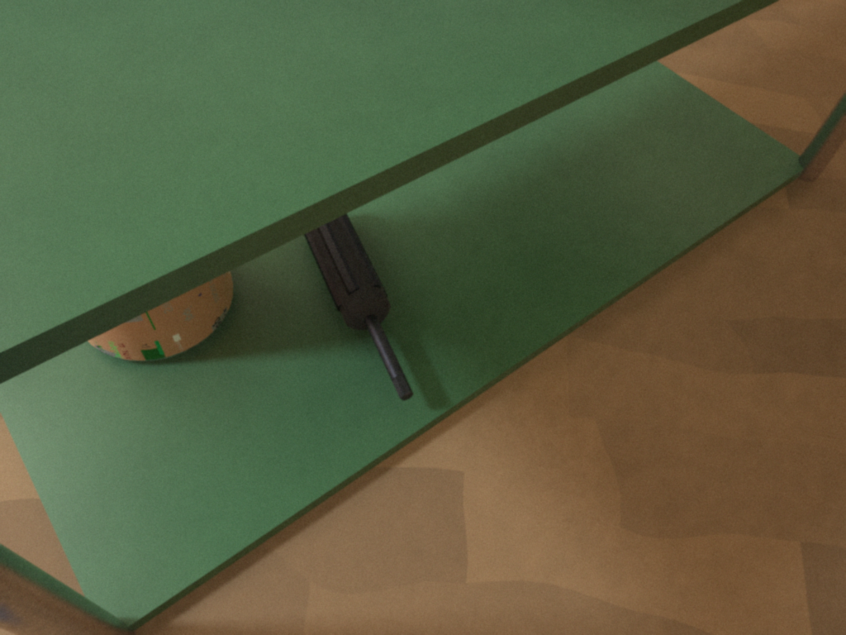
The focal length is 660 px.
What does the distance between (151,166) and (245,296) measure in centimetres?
18.7

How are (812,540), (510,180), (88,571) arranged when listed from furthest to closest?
(510,180)
(812,540)
(88,571)

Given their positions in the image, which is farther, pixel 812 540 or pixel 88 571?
pixel 812 540

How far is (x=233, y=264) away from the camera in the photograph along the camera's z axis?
14.4 centimetres

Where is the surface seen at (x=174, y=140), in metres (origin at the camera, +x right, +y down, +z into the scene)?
(-0.059, -0.042, 0.156)

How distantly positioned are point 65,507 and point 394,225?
0.207m

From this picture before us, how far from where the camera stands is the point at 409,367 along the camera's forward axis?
316 millimetres

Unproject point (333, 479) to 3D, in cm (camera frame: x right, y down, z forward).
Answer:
(-3.8, 6.9, 28.2)

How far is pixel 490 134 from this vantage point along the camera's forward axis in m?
0.171

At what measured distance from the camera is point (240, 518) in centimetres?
27.0

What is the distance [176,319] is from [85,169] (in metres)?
0.148

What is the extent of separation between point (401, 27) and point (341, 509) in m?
0.192

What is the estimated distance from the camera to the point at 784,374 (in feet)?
1.100

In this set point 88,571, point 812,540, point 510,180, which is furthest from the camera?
point 510,180

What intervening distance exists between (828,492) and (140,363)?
0.321 m

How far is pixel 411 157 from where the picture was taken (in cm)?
15.7

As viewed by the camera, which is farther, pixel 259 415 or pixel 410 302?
pixel 410 302

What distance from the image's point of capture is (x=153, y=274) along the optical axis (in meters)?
0.133

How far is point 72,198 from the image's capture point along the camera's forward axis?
14.4 centimetres

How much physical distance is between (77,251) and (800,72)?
0.525 m

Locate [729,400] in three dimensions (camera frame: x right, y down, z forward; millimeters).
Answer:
(150, 41, 324)

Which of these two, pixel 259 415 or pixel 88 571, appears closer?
pixel 88 571

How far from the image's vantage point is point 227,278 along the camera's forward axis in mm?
316
